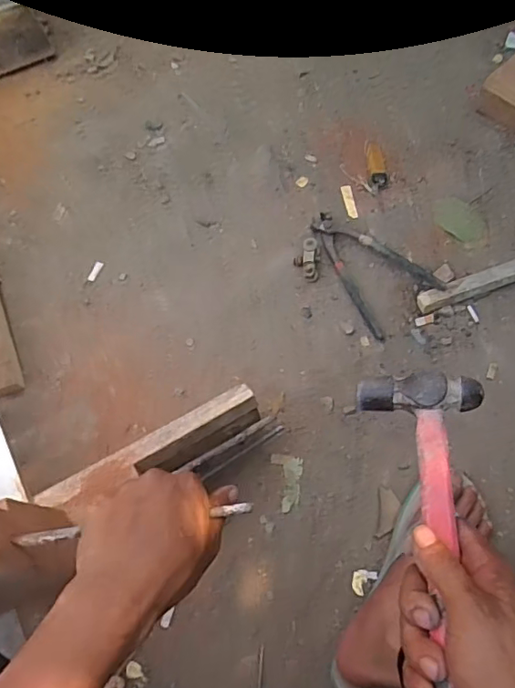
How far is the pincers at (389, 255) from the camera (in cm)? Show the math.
Opposite edges: (310, 226), (443, 287)
Real size ≈ 21.4 cm
Apparent size = √((443 - 310)² + (287 - 226)²) = 146 px
Focal length ≈ 540 px
Distance from the camera = focal length · real size / apparent size = 540 · 21.4 / 146 = 79.2 cm
